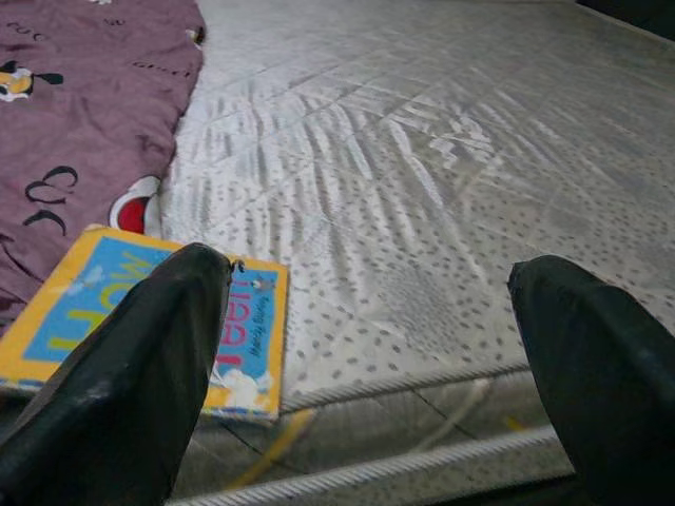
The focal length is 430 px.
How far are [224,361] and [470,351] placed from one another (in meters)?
0.20

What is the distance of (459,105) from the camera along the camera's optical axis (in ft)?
2.48

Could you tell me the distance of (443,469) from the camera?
36.7cm

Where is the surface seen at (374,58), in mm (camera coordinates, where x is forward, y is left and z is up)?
(922, -80, 414)

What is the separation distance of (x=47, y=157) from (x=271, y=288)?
0.32 metres

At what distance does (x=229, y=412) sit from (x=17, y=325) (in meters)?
0.16

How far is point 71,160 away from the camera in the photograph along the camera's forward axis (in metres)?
0.48

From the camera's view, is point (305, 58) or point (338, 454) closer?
point (338, 454)

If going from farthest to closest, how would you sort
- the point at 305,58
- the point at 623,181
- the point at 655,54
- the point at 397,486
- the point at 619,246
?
the point at 655,54 → the point at 305,58 → the point at 623,181 → the point at 619,246 → the point at 397,486

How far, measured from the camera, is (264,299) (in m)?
0.38

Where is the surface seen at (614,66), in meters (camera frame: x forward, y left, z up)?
(1.010, -0.654, 0.434)

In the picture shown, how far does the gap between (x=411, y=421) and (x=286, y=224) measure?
0.25 m

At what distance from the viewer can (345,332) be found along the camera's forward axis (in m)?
0.37

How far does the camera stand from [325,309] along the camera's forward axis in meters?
0.39

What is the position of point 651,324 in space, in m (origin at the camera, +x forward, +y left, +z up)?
(0.068, -0.050, -0.012)

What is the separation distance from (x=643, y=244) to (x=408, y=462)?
0.38m

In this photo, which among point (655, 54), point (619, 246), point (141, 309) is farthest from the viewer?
point (655, 54)

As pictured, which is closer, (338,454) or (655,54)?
(338,454)

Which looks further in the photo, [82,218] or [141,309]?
[82,218]

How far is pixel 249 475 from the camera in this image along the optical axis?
12.49 inches

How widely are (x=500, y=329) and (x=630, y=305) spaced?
1.097ft

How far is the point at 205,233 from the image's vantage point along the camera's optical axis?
1.499ft

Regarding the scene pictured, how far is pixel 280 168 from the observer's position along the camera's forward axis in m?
0.56
